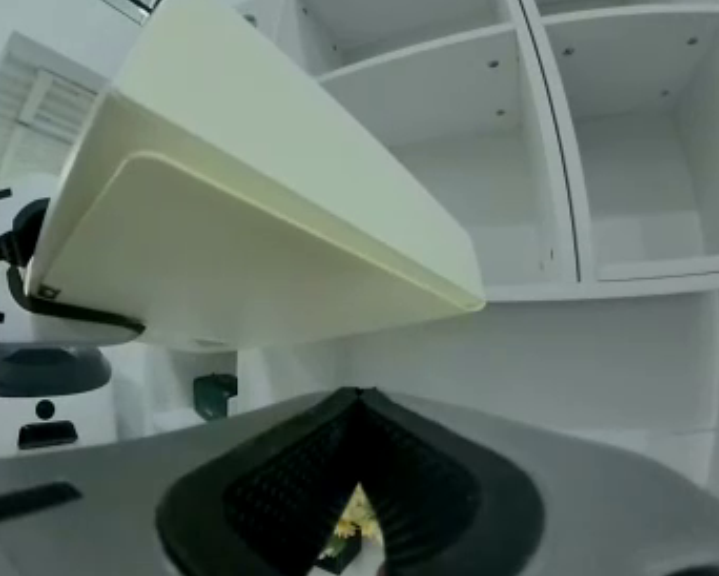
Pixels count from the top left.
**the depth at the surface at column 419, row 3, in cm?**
51.6 cm

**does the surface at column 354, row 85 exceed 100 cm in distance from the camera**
no

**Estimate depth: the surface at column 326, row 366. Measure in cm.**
63.1 cm

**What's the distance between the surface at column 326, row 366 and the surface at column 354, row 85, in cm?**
51.2 cm

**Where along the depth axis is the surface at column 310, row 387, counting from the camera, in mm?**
578 mm

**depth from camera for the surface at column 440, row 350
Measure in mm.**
572 mm

